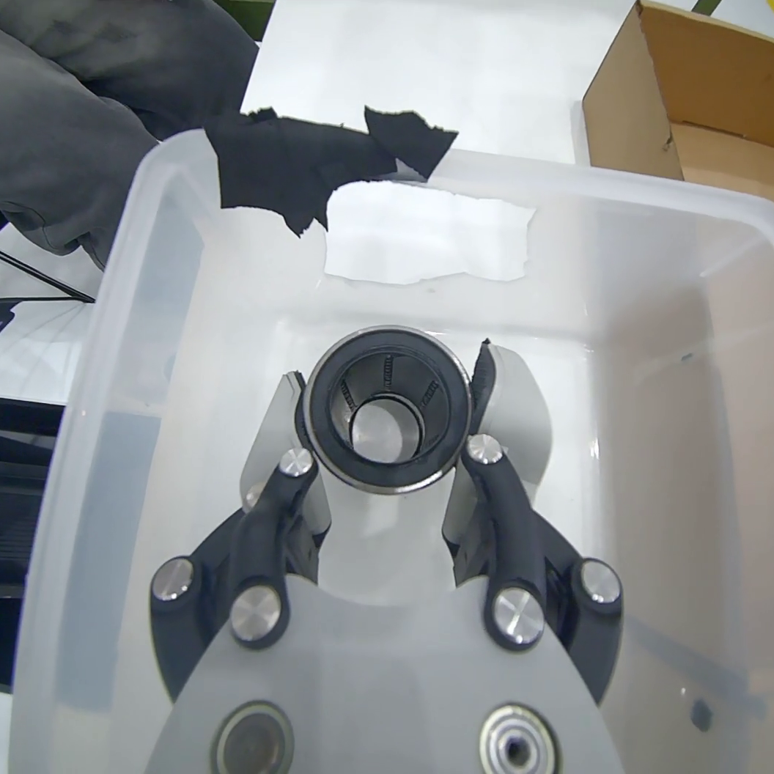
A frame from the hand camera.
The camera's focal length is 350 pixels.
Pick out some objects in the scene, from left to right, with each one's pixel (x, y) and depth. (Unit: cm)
- black tape: [290, 168]; 10.0 cm
- black tape: [330, 374]; 11.0 cm

